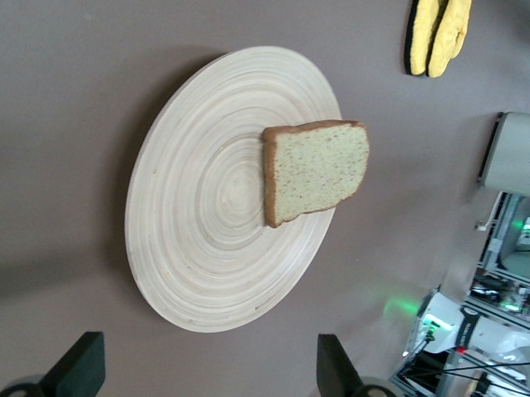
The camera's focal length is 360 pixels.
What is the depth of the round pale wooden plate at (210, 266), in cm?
36.1
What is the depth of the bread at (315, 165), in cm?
44.1
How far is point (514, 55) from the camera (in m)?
1.054
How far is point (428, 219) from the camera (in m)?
0.932
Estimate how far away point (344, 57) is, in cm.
46.4
